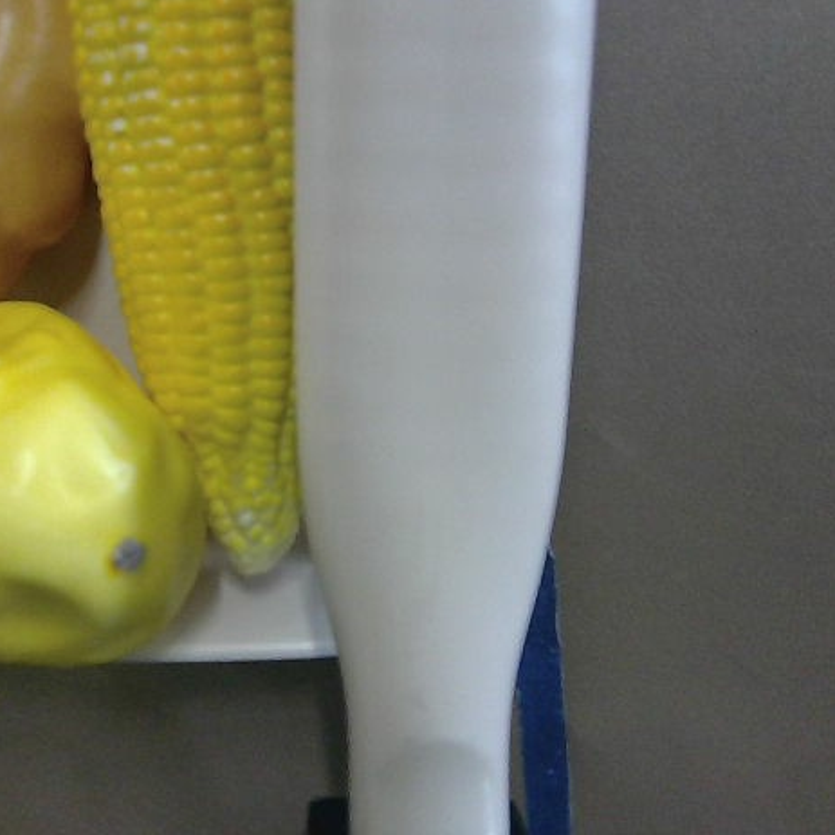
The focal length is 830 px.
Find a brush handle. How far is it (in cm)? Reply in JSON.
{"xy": [440, 78], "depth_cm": 9.2}
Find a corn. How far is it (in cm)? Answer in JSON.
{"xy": [181, 49], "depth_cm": 12.2}
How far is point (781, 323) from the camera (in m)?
0.168
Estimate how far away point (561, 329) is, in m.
0.100
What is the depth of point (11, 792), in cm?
22.9
